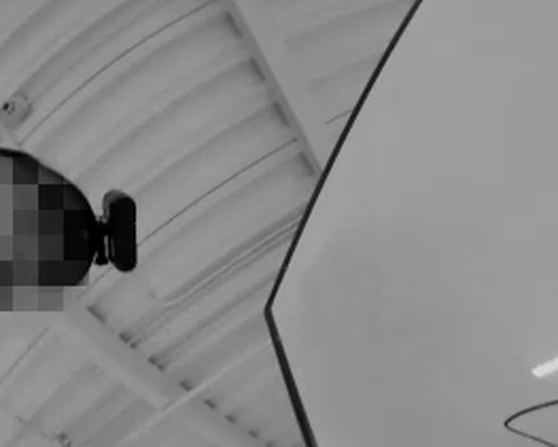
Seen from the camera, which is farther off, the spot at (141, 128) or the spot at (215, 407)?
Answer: The spot at (215, 407).
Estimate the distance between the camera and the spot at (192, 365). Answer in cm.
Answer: 196 cm.
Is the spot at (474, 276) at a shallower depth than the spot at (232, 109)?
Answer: Yep.
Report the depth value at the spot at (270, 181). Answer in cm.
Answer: 175 cm.
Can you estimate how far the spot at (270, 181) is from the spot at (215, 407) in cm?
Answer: 162 cm.
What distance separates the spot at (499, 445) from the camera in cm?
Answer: 11 cm.
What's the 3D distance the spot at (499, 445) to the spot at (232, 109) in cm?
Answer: 168 cm.
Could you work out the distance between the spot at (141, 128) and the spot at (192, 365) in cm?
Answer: 139 cm.
